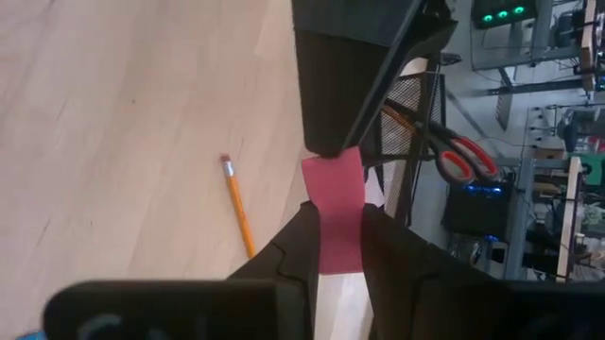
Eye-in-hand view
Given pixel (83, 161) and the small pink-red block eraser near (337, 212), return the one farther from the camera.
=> That would be pixel (83, 161).
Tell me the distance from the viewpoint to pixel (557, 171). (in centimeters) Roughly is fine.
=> It's about 245 cm away.
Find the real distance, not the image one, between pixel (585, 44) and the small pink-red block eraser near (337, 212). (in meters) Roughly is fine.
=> 3.43 m or so.
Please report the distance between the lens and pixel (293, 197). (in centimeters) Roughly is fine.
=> 35 cm or so.
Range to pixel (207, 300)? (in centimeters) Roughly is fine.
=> It's about 4 cm away.
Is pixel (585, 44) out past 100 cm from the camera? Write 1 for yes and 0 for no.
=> 1
